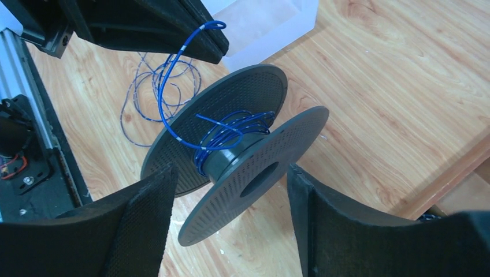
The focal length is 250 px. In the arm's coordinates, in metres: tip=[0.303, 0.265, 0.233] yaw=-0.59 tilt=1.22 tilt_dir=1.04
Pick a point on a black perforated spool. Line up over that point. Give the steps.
Black perforated spool: at (251, 176)
Where the gripper would land: (245, 184)
Offset right in the image ≈ 0.004 m
Offset up in the image ≈ 0.008 m
Image right, in the arm's axes = (cos(yaw), sin(yaw)) = (cos(-0.59), sin(-0.59)) = (0.831, -0.556)
Image up, in the arm's axes = (-sin(yaw), cos(yaw)) = (0.556, 0.831)
Move = offset right × image right + offset up × image up = 0.004 × (0.831, -0.556) + 0.008 × (0.556, 0.831) = (0.008, 0.004) m
New position = tip + move = (0.303, 0.265) + (0.008, 0.004) = (0.311, 0.269) m
Distance to move = √(0.008² + 0.004²) = 0.009 m
Lined up to begin with (within 0.02 m)? 0.009 < 0.02, so yes
